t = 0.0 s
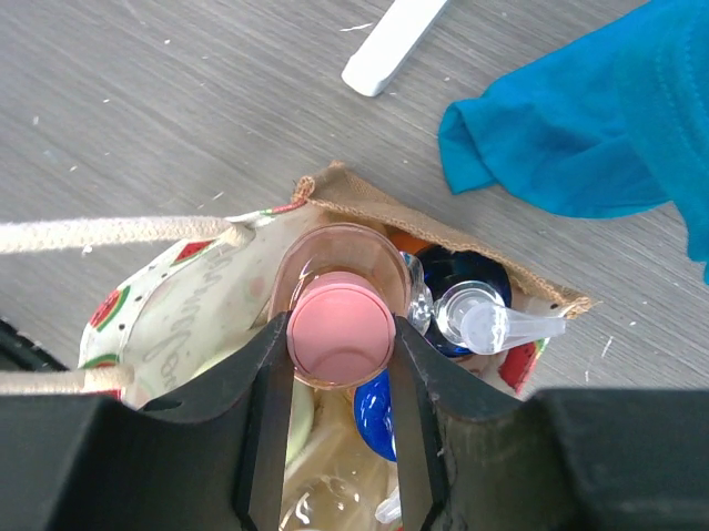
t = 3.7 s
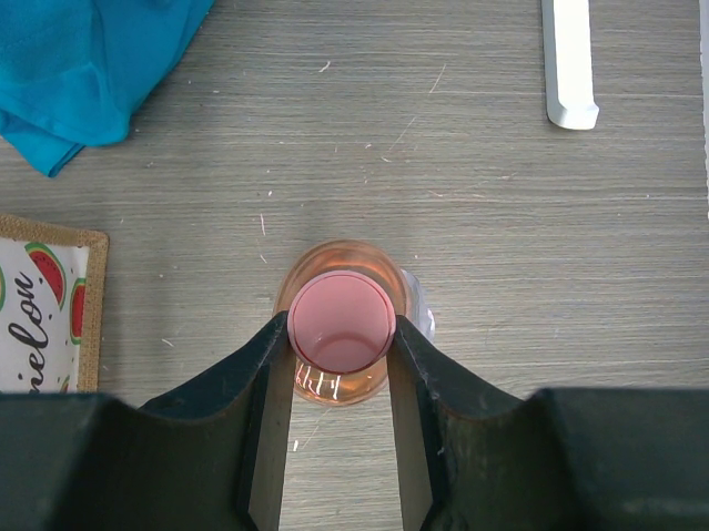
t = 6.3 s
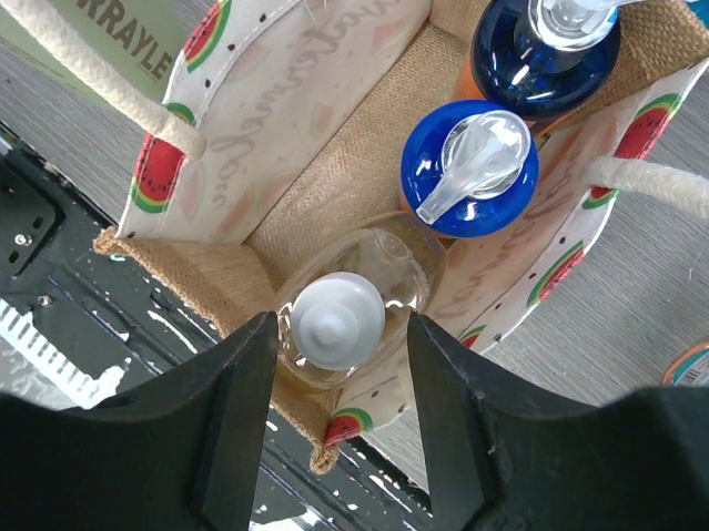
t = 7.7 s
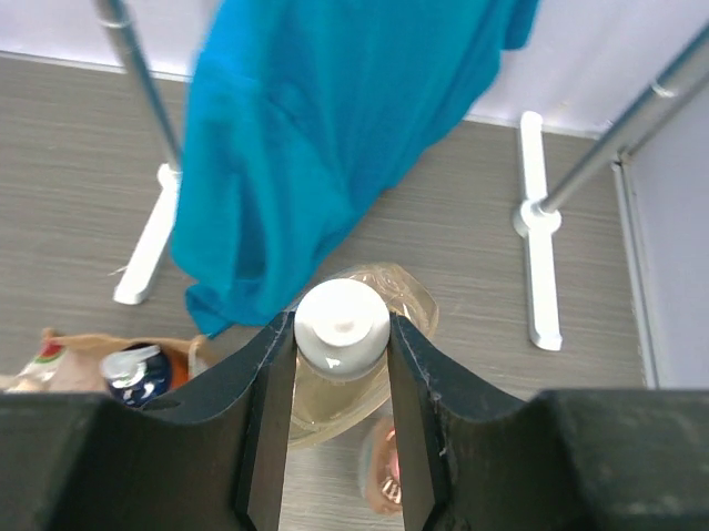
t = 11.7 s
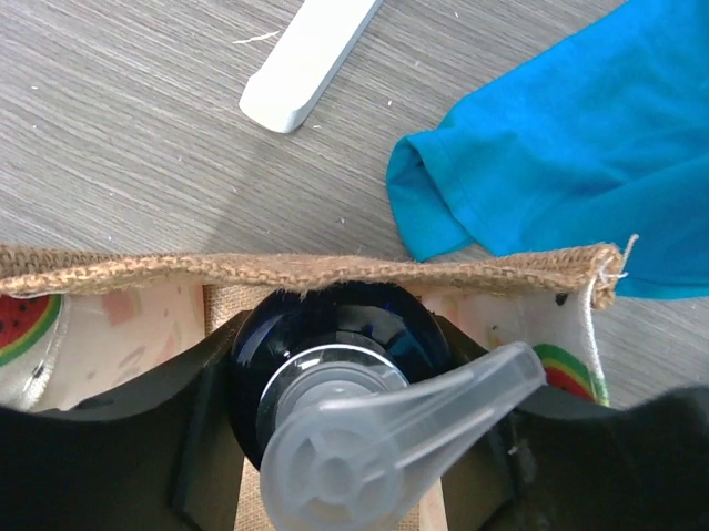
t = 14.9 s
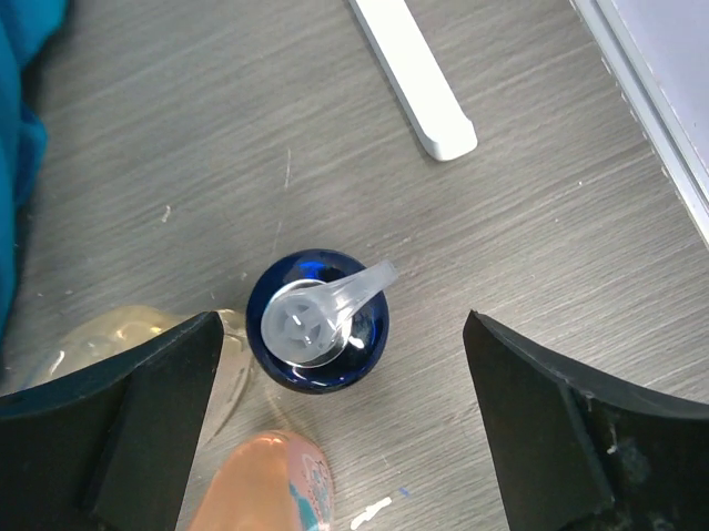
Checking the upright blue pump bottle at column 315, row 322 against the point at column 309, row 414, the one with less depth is the upright blue pump bottle at column 315, row 322.
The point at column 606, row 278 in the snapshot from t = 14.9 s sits 293 mm from the camera.
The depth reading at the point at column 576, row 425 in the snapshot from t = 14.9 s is 77 mm.
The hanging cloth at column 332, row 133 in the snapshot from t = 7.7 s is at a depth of 271 mm.
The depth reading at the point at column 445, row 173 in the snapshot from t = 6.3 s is 142 mm.
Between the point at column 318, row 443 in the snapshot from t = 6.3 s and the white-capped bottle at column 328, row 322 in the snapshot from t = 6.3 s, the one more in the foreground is the white-capped bottle at column 328, row 322 in the snapshot from t = 6.3 s.
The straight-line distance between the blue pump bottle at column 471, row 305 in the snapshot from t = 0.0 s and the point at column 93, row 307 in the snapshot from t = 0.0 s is 344 mm.
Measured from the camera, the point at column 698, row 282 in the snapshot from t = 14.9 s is 291 mm away.
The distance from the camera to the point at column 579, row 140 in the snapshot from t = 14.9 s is 304 mm.
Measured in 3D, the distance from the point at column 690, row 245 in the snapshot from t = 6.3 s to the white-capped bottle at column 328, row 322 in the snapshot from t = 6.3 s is 287 mm.
